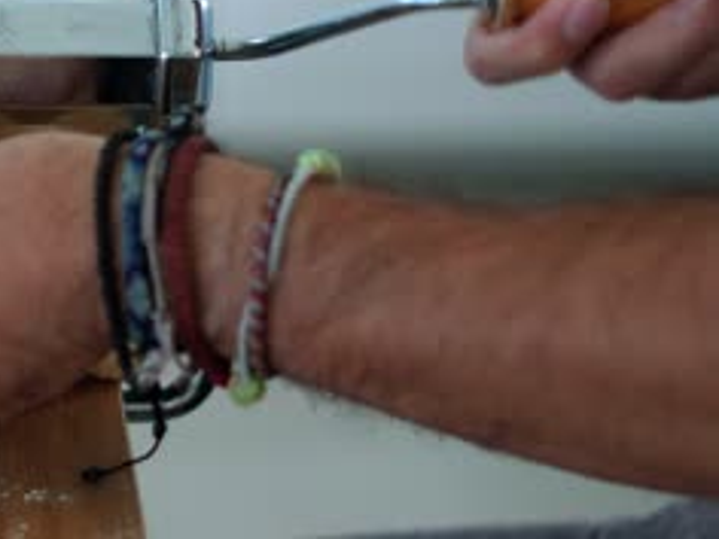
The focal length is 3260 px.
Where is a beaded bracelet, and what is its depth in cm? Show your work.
Pixel: (266, 275)
Edges: (236, 400), (309, 150)
Span in pixels = sqrt((309 - 236)^2 + (400 - 150)^2) = 260 px
Physical span: about 7.7 cm
Depth = focal length * physical span / span in pixels = 3260 * 7.7 / 260 = 96.5 cm
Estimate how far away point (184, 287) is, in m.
0.96
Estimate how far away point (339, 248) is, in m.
0.97
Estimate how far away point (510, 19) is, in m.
0.99
